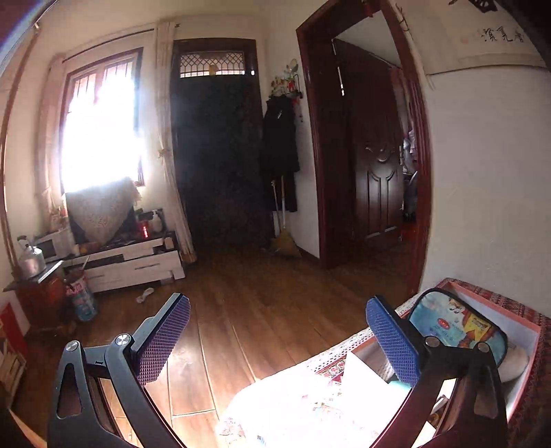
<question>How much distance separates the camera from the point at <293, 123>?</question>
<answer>1520mm</answer>
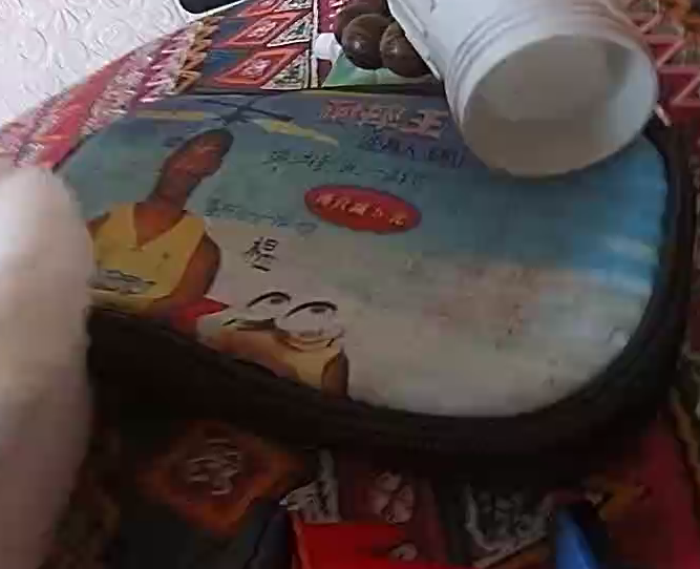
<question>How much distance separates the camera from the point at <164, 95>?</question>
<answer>343mm</answer>
